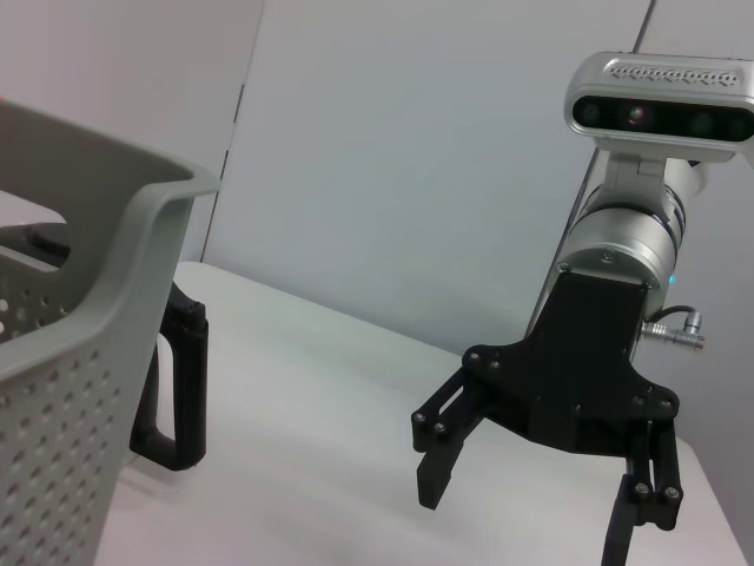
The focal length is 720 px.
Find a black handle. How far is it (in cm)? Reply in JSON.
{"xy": [184, 327], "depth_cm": 36.1}
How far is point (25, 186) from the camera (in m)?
0.294
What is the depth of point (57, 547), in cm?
23.6
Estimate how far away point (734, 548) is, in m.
0.537
